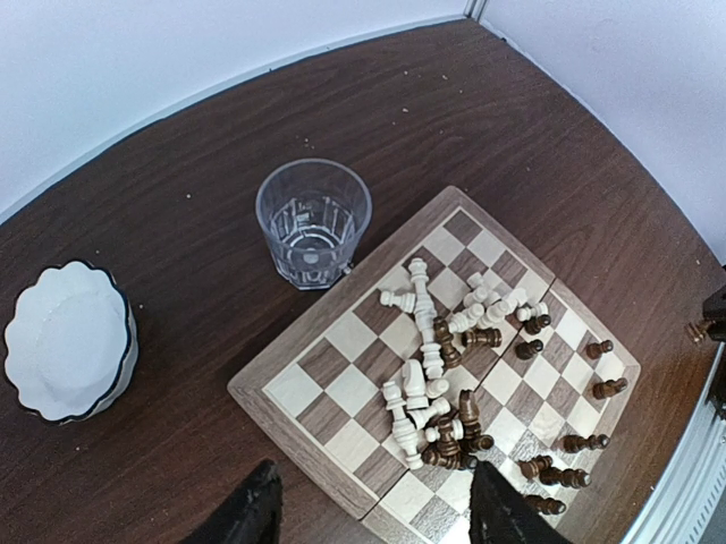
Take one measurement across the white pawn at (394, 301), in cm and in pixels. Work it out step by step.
True span: about 2.7 cm
Endpoints: (381, 300), (414, 303)
Span in pixels = sqrt((414 - 381)^2 + (303 - 300)^2) = 33 px
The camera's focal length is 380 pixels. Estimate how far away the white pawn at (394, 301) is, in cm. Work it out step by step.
Distance from the camera = focal length * true span / span in pixels = 380 * 2.7 / 33 = 31.1 cm
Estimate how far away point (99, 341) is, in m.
0.275
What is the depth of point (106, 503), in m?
0.229
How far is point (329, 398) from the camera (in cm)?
27.8
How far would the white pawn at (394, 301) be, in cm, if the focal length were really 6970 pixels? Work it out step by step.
Distance from the camera = focal length * true span / span in pixels = 6970 * 2.7 / 33 = 570.3 cm
